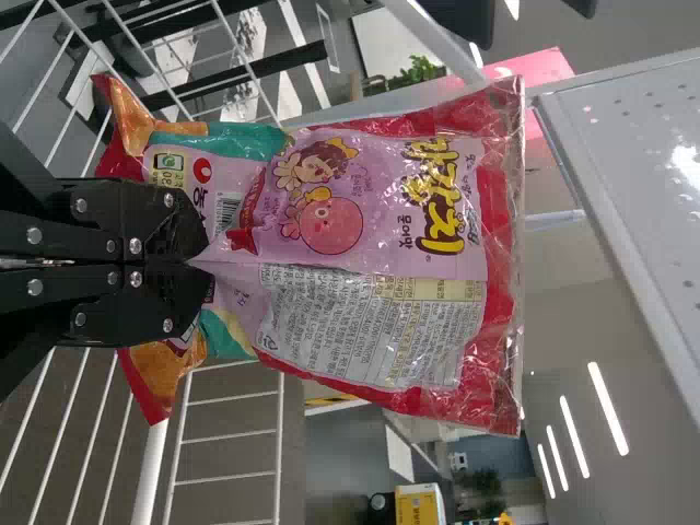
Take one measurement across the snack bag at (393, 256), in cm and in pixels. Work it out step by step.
Real span ≈ 13.4 cm
Opposite edges: (198, 256), (515, 256)
Apparent span = 515 - 198 = 317 px
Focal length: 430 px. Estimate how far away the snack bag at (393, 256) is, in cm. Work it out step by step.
Distance = focal length * real span / apparent span = 430 * 13.4 / 317 = 18.2 cm
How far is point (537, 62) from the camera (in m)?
1.943
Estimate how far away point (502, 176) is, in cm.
19.7
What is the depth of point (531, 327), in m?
1.542
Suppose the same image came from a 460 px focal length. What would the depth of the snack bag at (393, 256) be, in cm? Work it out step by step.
Distance = focal length * real span / apparent span = 460 * 13.4 / 317 = 19.4 cm
